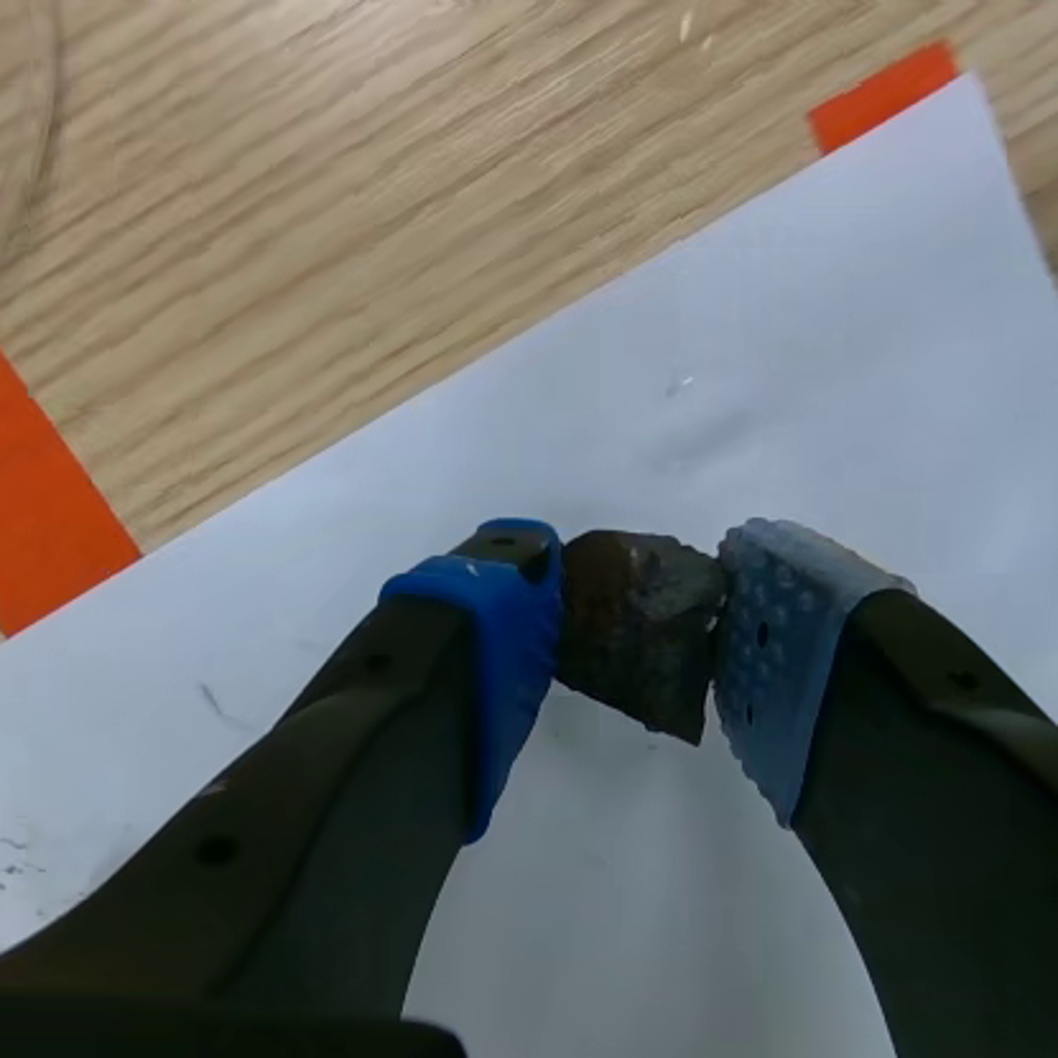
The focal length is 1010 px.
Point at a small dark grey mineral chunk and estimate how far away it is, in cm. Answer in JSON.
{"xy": [633, 643], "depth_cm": 14.1}
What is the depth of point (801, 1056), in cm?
14.7
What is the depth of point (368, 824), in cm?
9.3
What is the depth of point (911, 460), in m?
0.129
